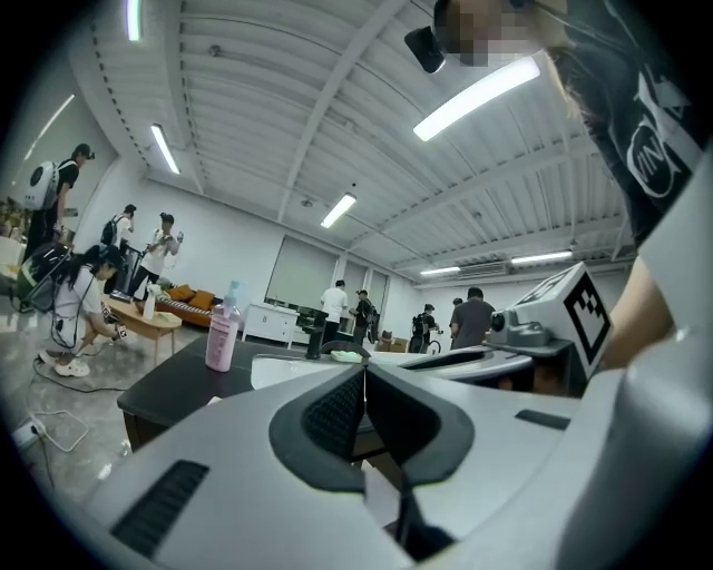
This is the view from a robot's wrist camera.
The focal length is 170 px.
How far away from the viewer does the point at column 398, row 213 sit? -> Roughly 299.6 cm from the viewpoint.
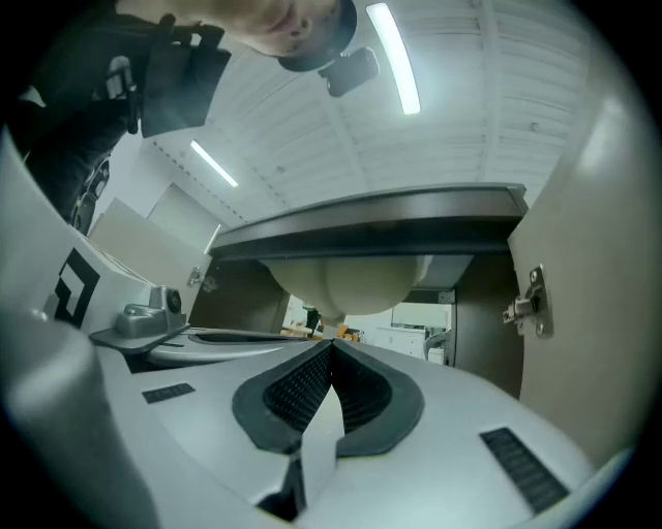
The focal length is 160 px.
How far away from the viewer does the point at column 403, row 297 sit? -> Roughly 40.9 cm from the viewpoint.
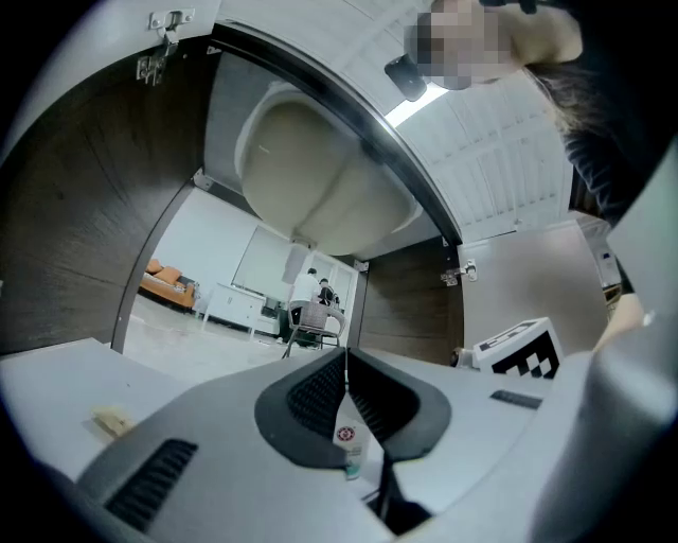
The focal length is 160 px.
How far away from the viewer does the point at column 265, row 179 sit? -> Roughly 28.4 cm from the viewpoint.
